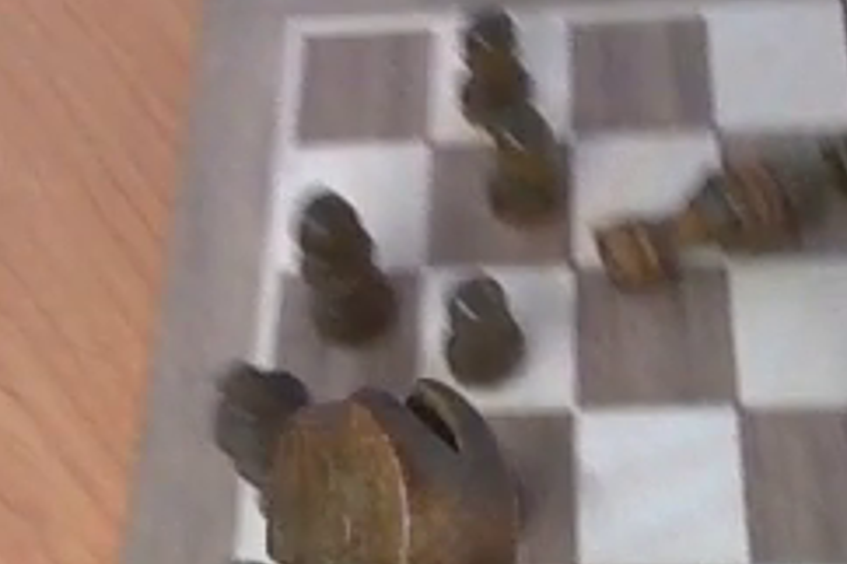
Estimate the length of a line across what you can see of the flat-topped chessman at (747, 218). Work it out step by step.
True size: about 1.7 cm
Opposite edges: (730, 164), (757, 251)
Apparent size = sqrt((757 - 730)^2 + (251 - 164)^2) = 91 px
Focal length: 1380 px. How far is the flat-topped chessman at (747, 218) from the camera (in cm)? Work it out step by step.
Distance from the camera = focal length * true size / apparent size = 1380 * 1.7 / 91 = 25.8 cm
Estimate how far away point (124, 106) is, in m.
0.339
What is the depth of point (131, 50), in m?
0.347
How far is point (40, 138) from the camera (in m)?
0.337
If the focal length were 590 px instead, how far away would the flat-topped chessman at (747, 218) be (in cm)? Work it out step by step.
Distance from the camera = focal length * true size / apparent size = 590 * 1.7 / 91 = 11.0 cm
